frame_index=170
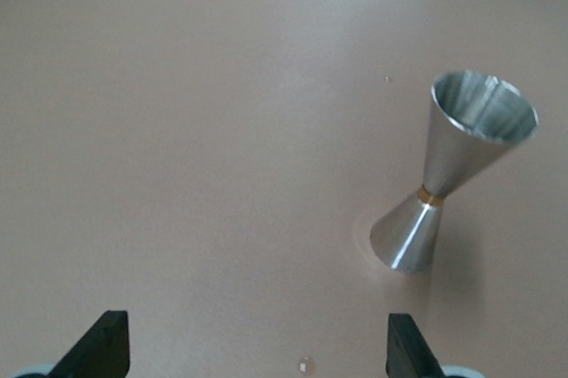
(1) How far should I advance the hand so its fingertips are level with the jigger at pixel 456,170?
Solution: Estimated 4.5cm.
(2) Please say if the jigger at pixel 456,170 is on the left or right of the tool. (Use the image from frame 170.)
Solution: Hmm, right.
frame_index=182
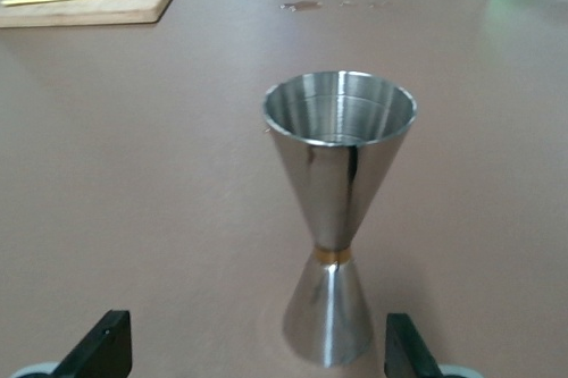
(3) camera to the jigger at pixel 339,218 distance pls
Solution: 14.7cm.
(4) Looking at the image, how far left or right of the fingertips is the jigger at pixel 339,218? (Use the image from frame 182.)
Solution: Roughly 2.8cm right for the jigger at pixel 339,218.
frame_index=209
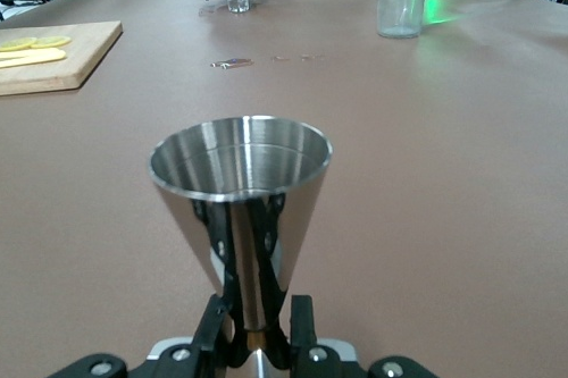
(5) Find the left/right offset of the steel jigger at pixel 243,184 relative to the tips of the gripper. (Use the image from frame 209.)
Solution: My estimate is 0.3cm left.
